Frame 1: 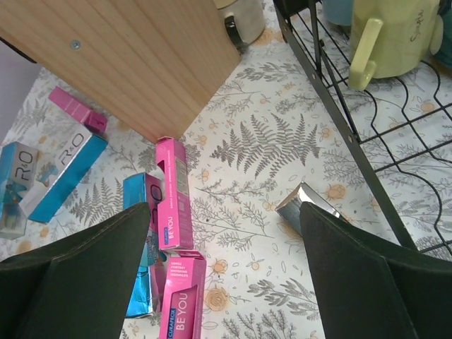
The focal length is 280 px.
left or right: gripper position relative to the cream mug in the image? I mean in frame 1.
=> Left
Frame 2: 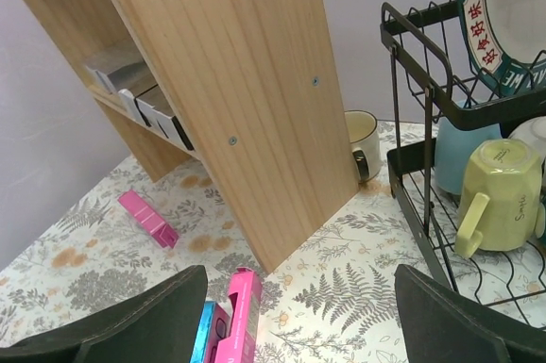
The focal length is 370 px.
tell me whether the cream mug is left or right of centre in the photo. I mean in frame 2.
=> Right
